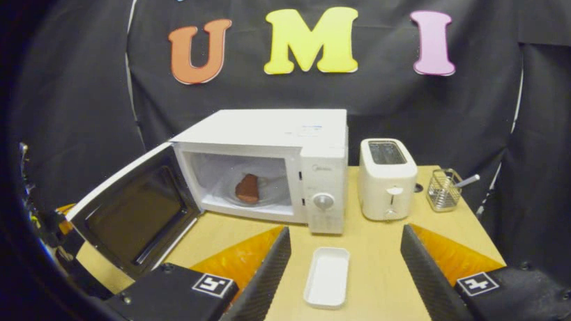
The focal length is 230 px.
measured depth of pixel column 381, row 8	0.588 meters.
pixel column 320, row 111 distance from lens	0.633 meters.
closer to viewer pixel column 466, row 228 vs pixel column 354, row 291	Pixel column 354, row 291.
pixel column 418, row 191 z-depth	0.565 meters.
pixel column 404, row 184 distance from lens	0.432 meters.
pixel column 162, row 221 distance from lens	0.470 meters.
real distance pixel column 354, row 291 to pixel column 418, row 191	0.398 meters.
